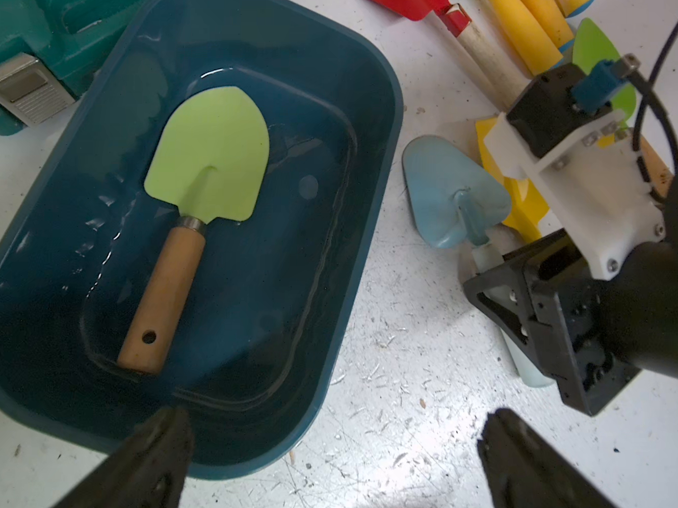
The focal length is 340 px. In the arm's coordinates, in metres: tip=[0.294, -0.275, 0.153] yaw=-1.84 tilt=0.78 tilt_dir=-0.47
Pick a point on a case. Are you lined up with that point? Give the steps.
Case: pixel (7, 7)
Spot straight below the gripper: (304, 388)
Gap right in the image ≈ -0.174 m
Gap up in the image ≈ 0.190 m
Image right, in the arm's axes = (cos(yaw), sin(yaw)) = (cos(-1.84), sin(-1.84)) = (-0.266, -0.964)
Image up, in the arm's axes = (-sin(yaw), cos(yaw)) = (0.964, -0.266)
Move = gap right × image right + gap up × image up = -0.174 × (-0.266, -0.964) + 0.190 × (0.964, -0.266) = (0.229, 0.117) m
New position = tip + move = (0.294, -0.275) + (0.229, 0.117) = (0.523, -0.158) m
Distance to move = √(0.229² + 0.117²) = 0.257 m
Lined up (within 0.02 m)? 0.257 ≥ 0.02, so no
